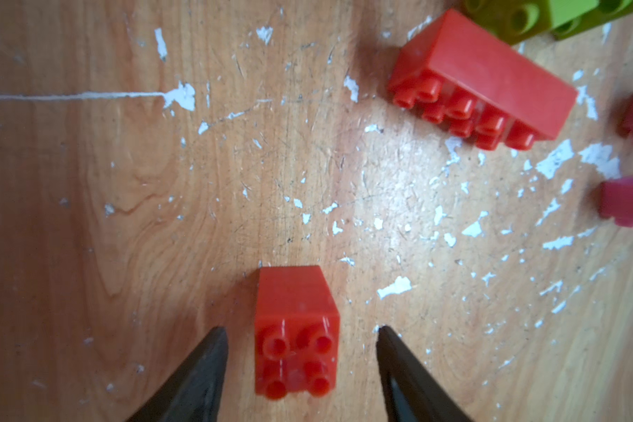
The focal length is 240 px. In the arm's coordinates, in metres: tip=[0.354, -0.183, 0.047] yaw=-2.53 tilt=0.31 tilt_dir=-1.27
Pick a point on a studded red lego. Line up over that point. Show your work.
Studded red lego: at (475, 84)
Where the gripper would land: (300, 338)
Error right in the image ~ 0.069 m
Error up in the image ~ 0.093 m
Image right, in the arm's axes = (cos(yaw), sin(yaw)) = (cos(-2.53), sin(-2.53)) = (-0.819, -0.574)
Image up, in the arm's axes = (-sin(yaw), cos(yaw)) = (0.574, -0.819)
Move = error right * image right + error up * image up = 0.069 * (-0.819, -0.574) + 0.093 * (0.574, -0.819) = (-0.003, -0.116) m
Target = tip + move = (0.354, -0.183) + (-0.003, -0.116) = (0.351, -0.299) m
Distance to move = sqrt((-0.003)**2 + (-0.116)**2) = 0.116 m
Lined up to begin with (within 0.02 m)? 0.116 >= 0.02, so no
